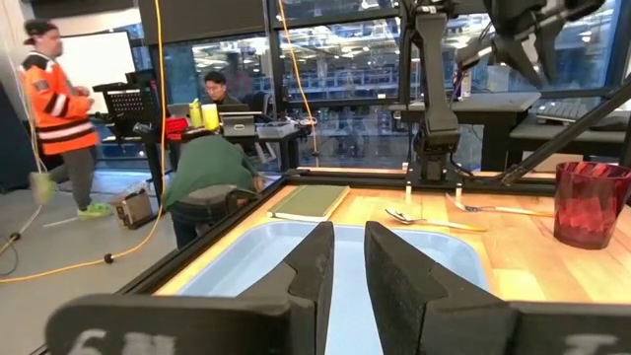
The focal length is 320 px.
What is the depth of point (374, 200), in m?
0.699
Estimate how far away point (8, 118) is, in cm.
366.9
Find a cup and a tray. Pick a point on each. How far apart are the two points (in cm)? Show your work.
Cup: at (593, 182), depth ≈ 44.2 cm
Tray: at (259, 249), depth ≈ 50.4 cm
Offset across the image ≈ 48.9 cm
Depth offset = 50.4 - 44.2 = 6.2 cm
Distance = √(offset across the image² + depth offset²) = √(48.9² + 6.2²) = 49.3 cm
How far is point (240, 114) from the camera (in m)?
2.207
